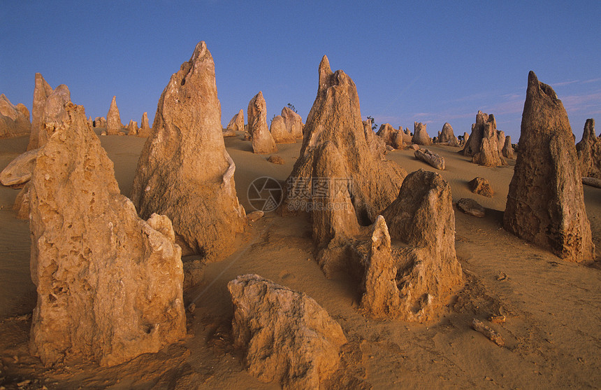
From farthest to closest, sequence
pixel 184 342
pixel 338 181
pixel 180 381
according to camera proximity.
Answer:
pixel 338 181 → pixel 184 342 → pixel 180 381

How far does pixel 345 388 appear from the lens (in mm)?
2891

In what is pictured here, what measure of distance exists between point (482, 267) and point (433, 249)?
1.53 m

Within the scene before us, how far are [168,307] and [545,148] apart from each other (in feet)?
24.4

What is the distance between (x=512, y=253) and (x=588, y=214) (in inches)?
170

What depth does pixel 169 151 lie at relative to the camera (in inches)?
234

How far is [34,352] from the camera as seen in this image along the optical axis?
9.77ft

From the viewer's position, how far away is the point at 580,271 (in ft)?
18.7

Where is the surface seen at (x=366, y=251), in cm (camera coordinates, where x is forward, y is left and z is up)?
(458, -91, -78)

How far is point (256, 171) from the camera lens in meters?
11.3

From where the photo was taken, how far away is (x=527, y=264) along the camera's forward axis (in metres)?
5.78

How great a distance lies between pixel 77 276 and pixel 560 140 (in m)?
8.21

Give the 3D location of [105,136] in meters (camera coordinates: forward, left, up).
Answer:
(18.84, 11.13, 3.34)

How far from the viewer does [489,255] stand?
5949mm

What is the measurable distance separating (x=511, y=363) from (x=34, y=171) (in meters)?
5.02

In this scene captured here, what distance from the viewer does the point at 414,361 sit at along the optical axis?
10.8ft

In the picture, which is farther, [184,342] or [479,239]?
[479,239]

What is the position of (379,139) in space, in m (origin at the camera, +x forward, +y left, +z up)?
(13.45, -3.20, 2.24)

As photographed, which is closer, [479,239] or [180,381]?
[180,381]

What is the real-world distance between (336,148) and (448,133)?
921 inches

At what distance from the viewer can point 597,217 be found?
8.40m

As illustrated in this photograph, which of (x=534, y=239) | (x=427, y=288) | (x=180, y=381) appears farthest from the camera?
(x=534, y=239)

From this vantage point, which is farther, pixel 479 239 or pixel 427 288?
pixel 479 239
